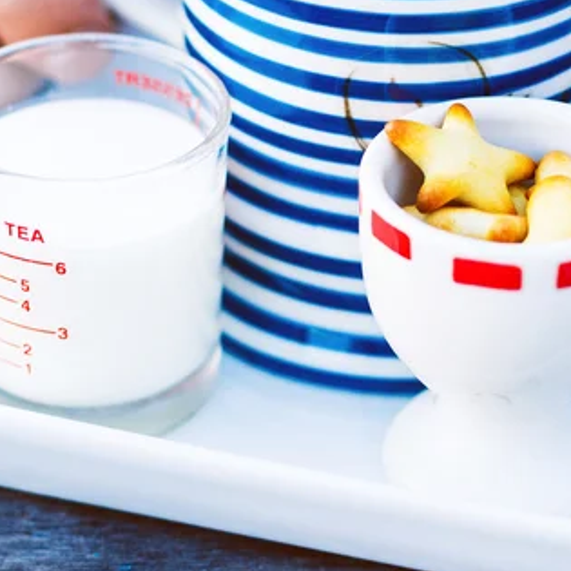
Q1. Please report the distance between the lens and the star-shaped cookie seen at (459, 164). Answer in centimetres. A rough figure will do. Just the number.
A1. 36

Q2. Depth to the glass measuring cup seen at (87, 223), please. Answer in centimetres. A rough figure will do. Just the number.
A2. 38

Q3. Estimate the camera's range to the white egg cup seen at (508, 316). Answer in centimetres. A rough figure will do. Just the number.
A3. 35

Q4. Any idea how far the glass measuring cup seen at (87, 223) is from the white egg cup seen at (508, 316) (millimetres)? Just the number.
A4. 75

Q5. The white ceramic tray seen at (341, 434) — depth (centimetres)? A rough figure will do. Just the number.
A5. 41

